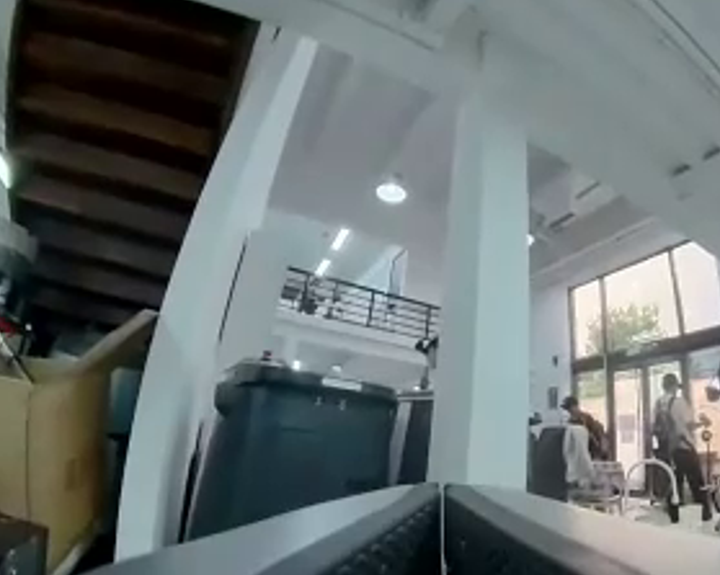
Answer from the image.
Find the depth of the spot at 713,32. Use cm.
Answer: 110.4 centimetres, roughly.
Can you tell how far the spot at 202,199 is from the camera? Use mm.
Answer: I'd say 1170 millimetres.
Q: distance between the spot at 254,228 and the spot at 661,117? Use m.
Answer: Approximately 2.417 metres.
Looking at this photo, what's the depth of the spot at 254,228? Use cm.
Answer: I'd say 235.0 centimetres.
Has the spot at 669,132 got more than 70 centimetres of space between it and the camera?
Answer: Yes
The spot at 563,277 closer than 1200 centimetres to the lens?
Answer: Yes
